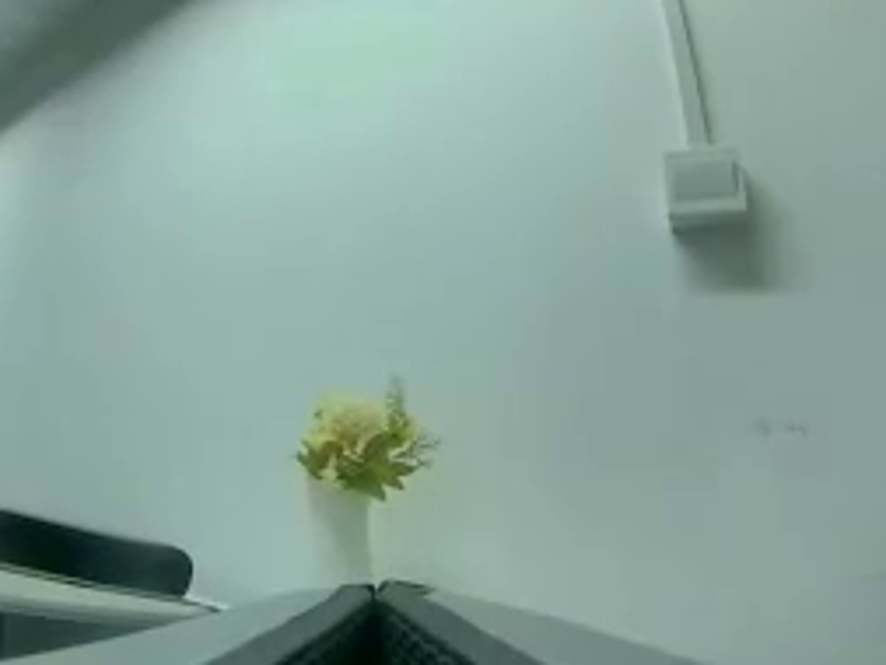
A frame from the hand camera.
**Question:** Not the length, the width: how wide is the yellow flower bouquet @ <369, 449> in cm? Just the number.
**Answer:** 12.0

